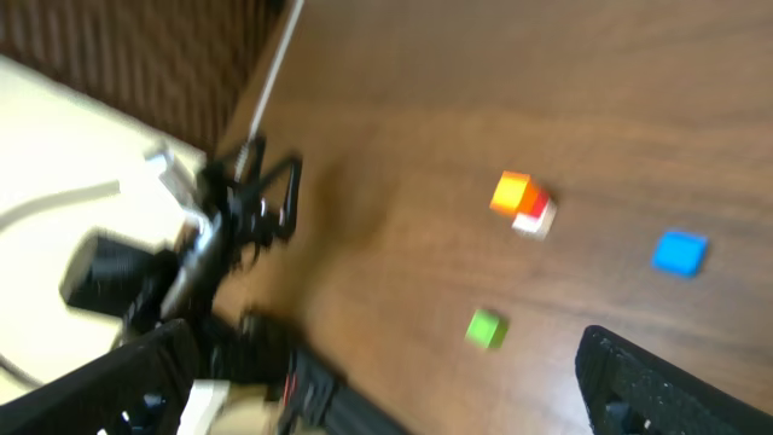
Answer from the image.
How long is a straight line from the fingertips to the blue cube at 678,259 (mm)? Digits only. 289
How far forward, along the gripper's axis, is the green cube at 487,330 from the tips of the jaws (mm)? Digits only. 209
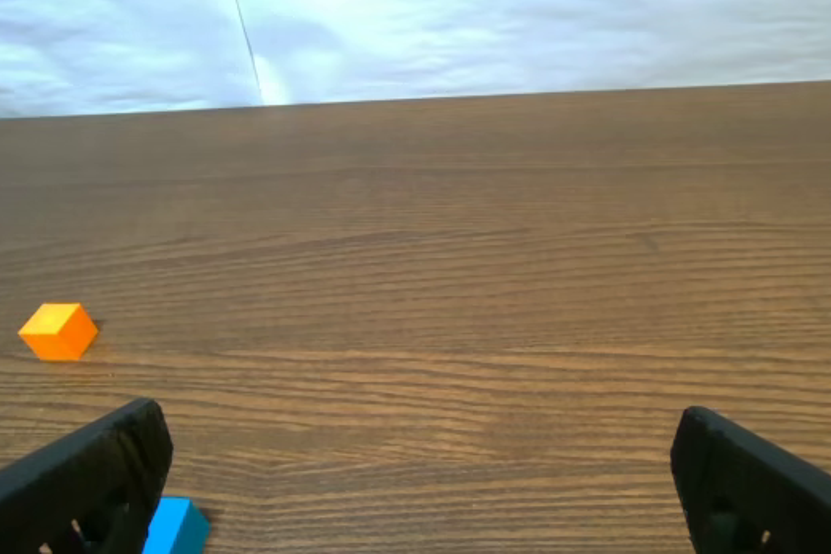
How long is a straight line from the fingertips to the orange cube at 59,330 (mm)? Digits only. 314
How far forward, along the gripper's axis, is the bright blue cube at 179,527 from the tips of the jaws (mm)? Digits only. 66
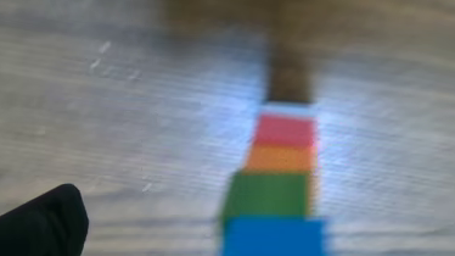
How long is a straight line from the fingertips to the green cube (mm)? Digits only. 24
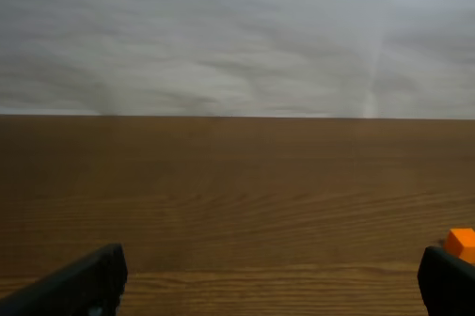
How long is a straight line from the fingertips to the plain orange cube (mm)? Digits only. 307
